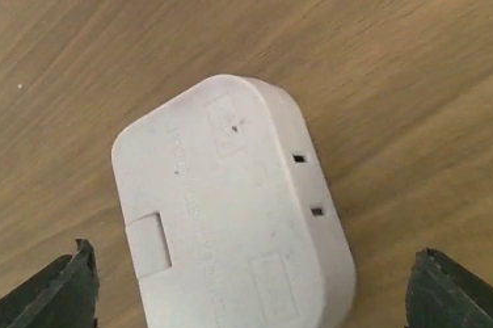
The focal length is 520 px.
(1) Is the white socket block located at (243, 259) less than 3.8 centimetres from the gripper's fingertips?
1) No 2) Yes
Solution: 2
